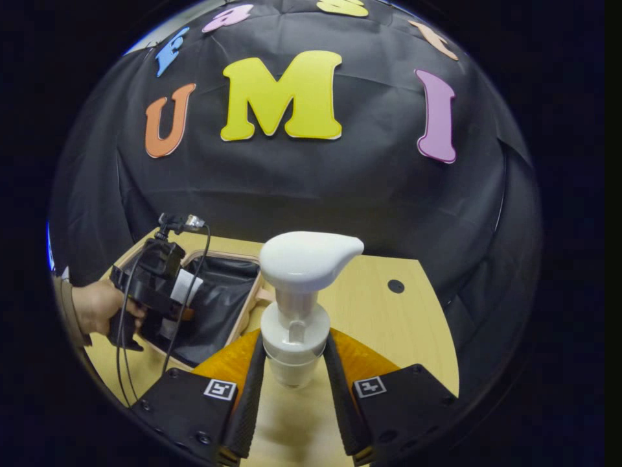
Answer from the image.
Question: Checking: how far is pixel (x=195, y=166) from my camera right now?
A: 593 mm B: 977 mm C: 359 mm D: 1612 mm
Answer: A

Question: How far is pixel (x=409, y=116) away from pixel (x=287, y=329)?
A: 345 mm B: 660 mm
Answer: B

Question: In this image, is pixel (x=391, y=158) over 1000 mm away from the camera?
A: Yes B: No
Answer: B

